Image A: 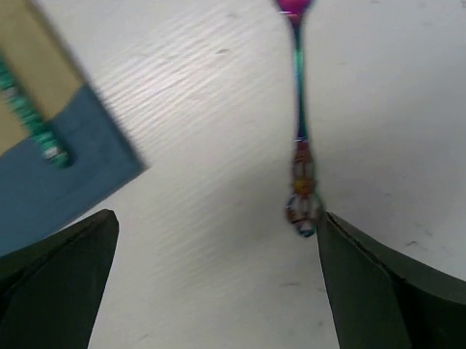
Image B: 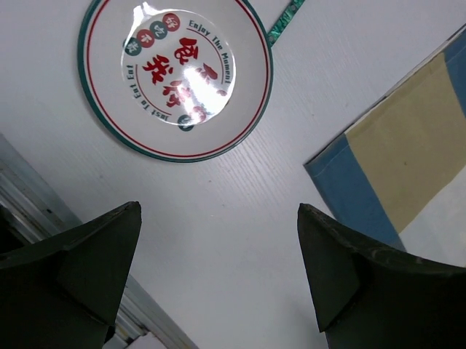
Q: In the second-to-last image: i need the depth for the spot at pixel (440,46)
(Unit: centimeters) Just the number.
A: 22.2
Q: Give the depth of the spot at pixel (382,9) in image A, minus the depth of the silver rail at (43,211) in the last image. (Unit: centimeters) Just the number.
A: -7.4
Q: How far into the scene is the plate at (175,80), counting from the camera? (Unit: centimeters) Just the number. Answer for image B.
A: 31.4
